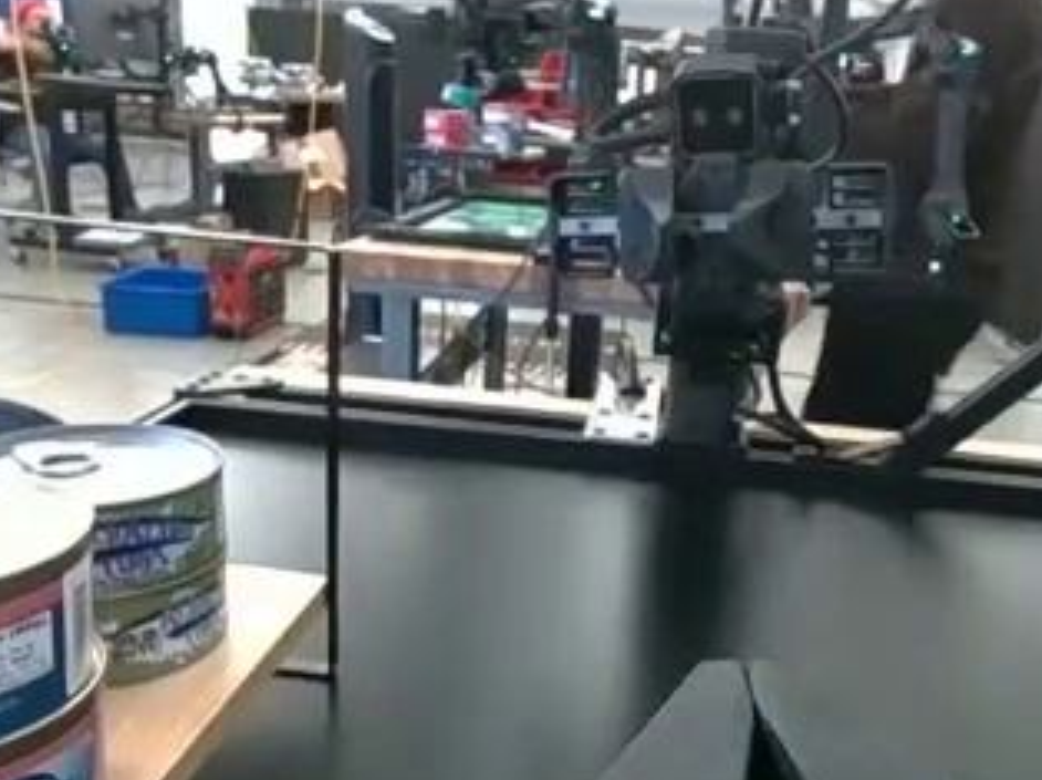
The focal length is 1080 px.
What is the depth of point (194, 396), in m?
0.78
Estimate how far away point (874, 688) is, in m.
0.48
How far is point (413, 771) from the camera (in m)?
0.40
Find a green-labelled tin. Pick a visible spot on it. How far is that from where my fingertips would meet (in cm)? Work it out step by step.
Where the fingertips would meet: at (755, 716), depth ~ 11.0 cm
Green-labelled tin: at (164, 622), depth ~ 35.5 cm
Forward = object depth - fingertip depth = 35.5 - 11.0 = 24.5 cm
Right of the fingertips ~ -17.3 cm
Down from the fingertips ~ 1.2 cm
Distance = sqrt(forward**2 + right**2 + down**2) = sqrt(24.5**2 + (-17.3)**2 + 1.2**2) = 30.0 cm
